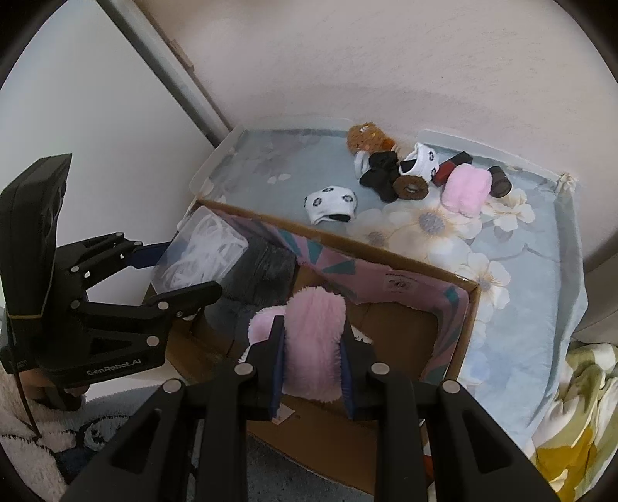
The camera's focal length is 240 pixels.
Input: For this image, determine the depth of the point at (364, 391). Tell me briefly.
Output: It's about 7.1 centimeters away.
Input: For this image, determine the depth of the cardboard box at (469, 328). Tell me briefly.
Output: It's about 12.8 centimeters away.
Input: For this image, determine the depth of the point at (200, 204). Tell me briefly.
Output: It's about 26.9 centimeters away.
